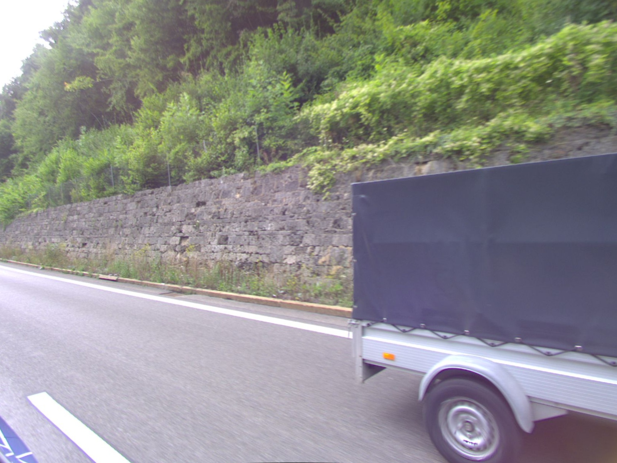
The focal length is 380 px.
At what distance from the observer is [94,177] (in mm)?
19494

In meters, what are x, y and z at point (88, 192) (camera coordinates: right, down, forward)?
(-11.80, -2.02, 20.27)

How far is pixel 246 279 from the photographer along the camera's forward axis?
975 cm

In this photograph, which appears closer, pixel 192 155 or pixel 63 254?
pixel 192 155

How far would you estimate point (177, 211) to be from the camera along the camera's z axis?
13026 mm

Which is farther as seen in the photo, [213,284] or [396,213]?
[213,284]

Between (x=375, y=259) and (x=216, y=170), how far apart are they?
420 inches

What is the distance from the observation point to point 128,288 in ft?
37.4

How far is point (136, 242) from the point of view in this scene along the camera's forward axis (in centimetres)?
1446

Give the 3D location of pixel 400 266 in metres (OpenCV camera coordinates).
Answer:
(0.66, 0.24, 2.80)

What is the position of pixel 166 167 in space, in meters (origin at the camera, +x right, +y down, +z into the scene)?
(-5.80, -2.54, 15.57)

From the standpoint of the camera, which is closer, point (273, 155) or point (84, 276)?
point (273, 155)

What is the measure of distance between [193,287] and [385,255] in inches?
320

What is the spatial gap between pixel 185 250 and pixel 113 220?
20.7ft

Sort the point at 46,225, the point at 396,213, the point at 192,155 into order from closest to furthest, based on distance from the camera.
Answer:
the point at 396,213 → the point at 192,155 → the point at 46,225

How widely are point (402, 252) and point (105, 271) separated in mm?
14826

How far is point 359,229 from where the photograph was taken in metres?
3.06

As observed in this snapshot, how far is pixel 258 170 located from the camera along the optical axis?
11.6m

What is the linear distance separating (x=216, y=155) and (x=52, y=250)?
12922 millimetres

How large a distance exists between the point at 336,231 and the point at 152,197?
12870mm

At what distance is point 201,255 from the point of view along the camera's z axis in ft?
37.1

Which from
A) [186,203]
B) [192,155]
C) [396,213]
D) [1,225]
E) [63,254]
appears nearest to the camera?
[396,213]

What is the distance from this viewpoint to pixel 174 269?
37.3 feet
